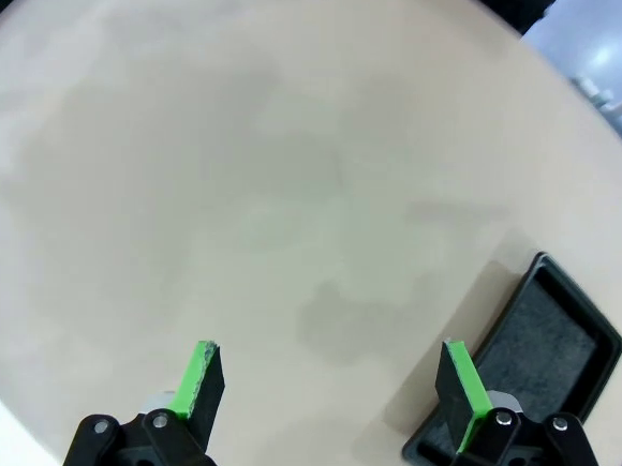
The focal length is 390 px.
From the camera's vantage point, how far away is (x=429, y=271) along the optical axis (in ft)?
0.921

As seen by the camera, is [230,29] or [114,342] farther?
[230,29]

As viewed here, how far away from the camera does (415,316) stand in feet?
0.903

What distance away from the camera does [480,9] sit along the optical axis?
0.326 m

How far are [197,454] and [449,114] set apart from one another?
1.013ft

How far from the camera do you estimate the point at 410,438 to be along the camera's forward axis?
0.241 meters

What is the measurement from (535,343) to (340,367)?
16.1 centimetres

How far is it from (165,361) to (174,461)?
0.689 ft

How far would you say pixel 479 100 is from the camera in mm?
307

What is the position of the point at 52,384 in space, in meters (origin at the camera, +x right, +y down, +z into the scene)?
(-0.216, 0.124, 0.251)

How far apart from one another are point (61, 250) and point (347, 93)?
265 mm

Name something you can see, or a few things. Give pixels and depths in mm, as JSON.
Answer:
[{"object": "shallow black tray", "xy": [544, 349], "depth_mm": 267}]

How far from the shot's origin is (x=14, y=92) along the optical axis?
281 millimetres

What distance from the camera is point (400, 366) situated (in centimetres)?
26.9

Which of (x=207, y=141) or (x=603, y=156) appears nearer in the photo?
(x=207, y=141)

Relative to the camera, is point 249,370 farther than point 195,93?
No

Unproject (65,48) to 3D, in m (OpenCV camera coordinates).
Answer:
(-0.239, -0.180, 0.290)

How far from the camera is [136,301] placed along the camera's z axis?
266 millimetres
